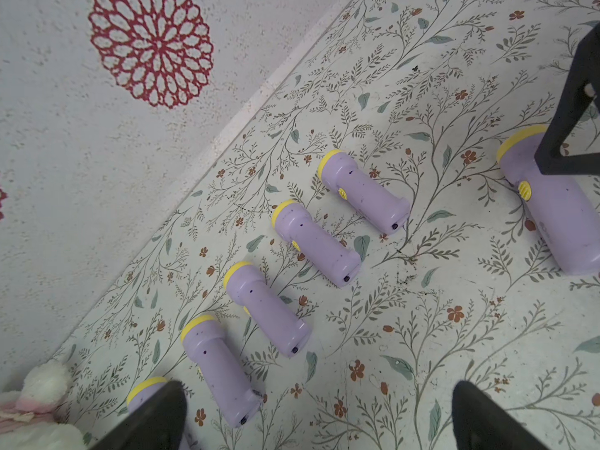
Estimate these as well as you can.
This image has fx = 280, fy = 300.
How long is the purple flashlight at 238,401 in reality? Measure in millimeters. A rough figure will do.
125
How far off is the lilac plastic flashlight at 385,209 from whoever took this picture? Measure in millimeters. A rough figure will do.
290
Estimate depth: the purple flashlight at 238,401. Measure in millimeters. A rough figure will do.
279
